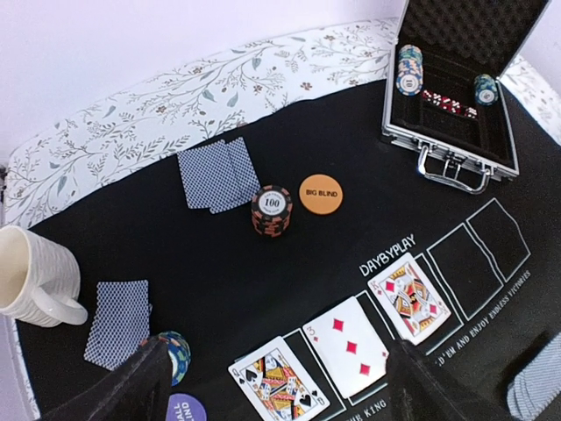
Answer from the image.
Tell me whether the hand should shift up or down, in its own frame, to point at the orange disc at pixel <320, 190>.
down
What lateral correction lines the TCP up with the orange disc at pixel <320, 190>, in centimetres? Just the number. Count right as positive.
+4.6
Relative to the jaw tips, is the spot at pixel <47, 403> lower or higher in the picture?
Lower
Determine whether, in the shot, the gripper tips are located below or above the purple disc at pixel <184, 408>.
Above
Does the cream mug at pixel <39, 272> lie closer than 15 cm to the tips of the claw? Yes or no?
No
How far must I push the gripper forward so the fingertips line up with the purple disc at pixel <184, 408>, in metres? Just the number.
0.063
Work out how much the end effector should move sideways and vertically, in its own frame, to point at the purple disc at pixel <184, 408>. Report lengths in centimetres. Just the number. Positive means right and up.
(-8.9, -18.5)
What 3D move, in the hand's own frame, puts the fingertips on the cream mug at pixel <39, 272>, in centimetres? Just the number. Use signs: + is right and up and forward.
(-22.8, -6.3, +10.7)
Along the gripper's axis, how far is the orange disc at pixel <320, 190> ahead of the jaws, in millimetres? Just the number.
243
